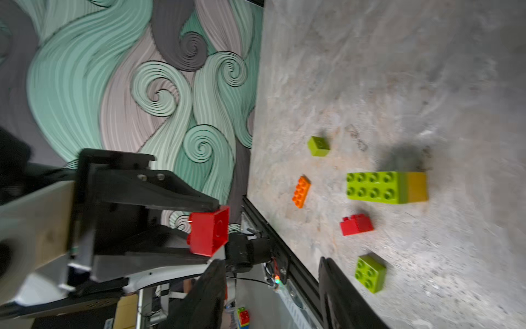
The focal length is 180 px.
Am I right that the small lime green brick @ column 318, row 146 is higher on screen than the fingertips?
Yes.
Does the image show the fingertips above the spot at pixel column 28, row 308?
Yes.
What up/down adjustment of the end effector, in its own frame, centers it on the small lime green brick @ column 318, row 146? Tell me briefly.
Go 37 millimeters down.
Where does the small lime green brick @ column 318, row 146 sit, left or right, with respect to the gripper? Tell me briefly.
Hmm, right.
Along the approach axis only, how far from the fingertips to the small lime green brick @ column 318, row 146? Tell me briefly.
Estimated 248 millimeters.
